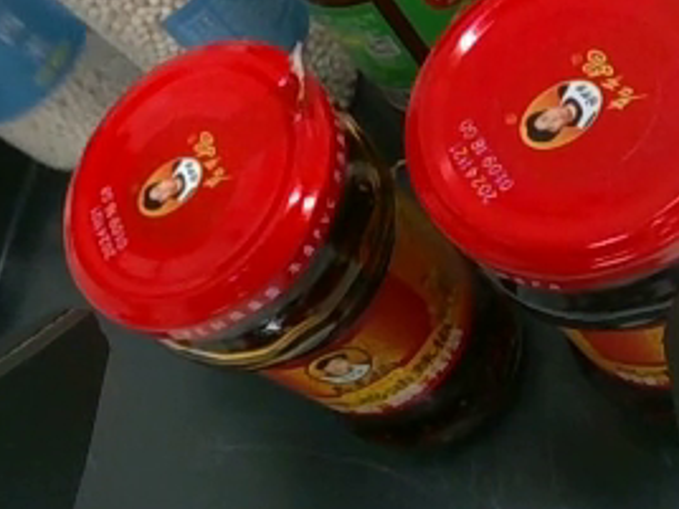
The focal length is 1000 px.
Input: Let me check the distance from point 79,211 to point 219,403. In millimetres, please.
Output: 146
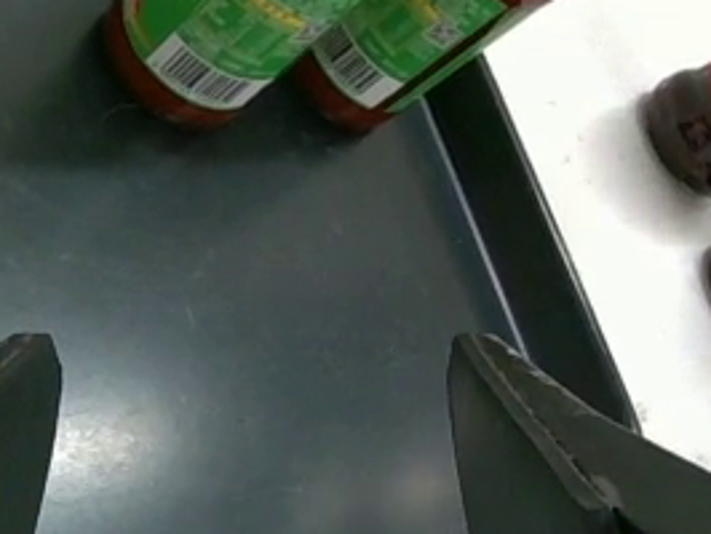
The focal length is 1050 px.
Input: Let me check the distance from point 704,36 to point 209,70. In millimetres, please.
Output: 414
